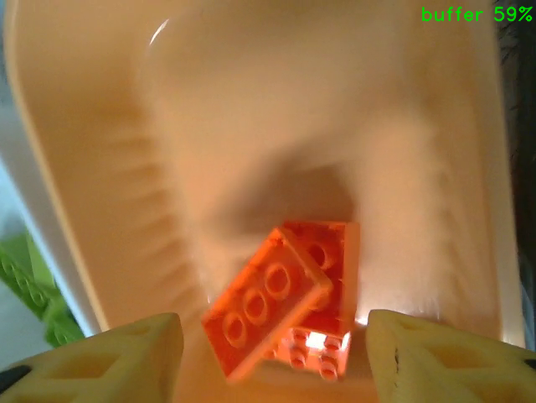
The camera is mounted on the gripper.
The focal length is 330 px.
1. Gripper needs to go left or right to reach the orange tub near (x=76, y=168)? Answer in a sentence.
To grasp the orange tub near (x=76, y=168), the jaws have to slide left.
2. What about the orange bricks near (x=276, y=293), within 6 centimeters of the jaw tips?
yes
